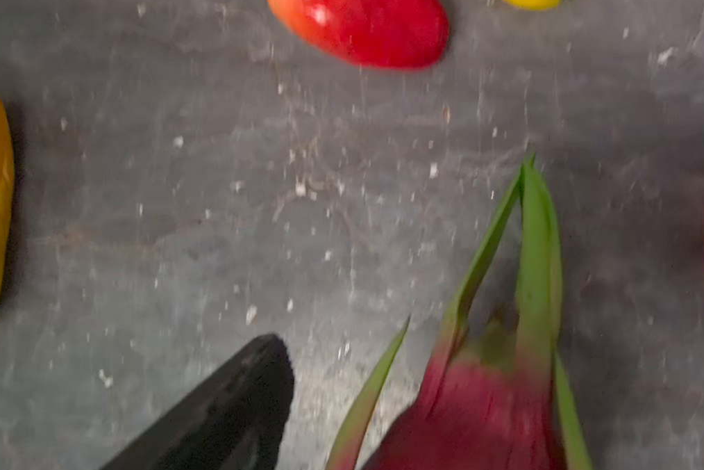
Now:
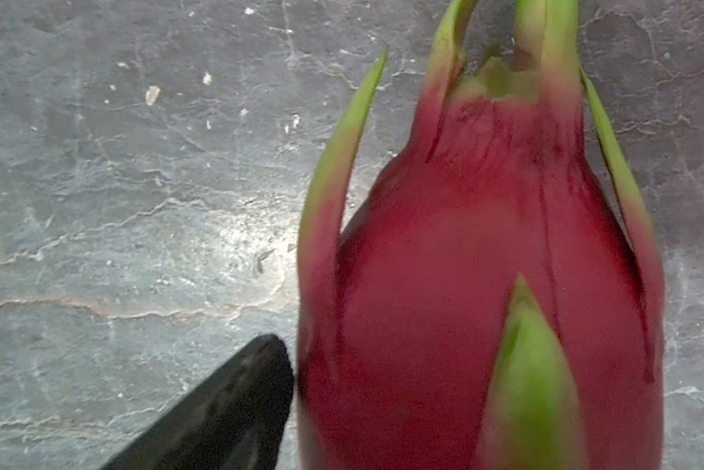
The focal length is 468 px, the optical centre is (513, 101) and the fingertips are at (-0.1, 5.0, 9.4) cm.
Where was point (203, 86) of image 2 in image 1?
[286, 312]
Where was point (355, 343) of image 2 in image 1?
out of view
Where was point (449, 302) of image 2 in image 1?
out of view
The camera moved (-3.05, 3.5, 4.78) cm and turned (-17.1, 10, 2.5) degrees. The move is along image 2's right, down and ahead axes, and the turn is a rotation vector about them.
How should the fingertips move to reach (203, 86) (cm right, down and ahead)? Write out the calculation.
Match in image 1: (286, 312)
Lens distortion: small, but non-square pixels can throw off triangulation
Depth by eye ≈ 15.6 cm
Right of the camera = (x − centre x) × depth ÷ focal length = (203 − 513) × 15.6 ÷ 468 = -10.3 cm
Down from the camera = (y − centre y) × depth ÷ focal length = (86 − 101) × 15.6 ÷ 468 = -0.5 cm
Offset = (right, down, depth) − fingertips = (-10.3, -0.5, 15.6) − (-0.1, 5.0, 9.4) = (-10.2, -5.5, 6.2) cm
Would the fingertips close on that exact spot? no
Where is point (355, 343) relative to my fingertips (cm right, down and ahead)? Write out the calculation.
Match in image 1: out of view, so can't triangulate
Depth by eye ≈ 8.6 cm
Right of the camera ≈ -2.9 cm
Down from the camera ≈ 4.2 cm
Offset = (right, down, depth) − fingertips = (-2.9, 4.2, 8.6) − (-0.1, 5.0, 9.4) = (-2.8, -0.8, -0.8) cm
Would the fingertips close on that exact spot? maybe
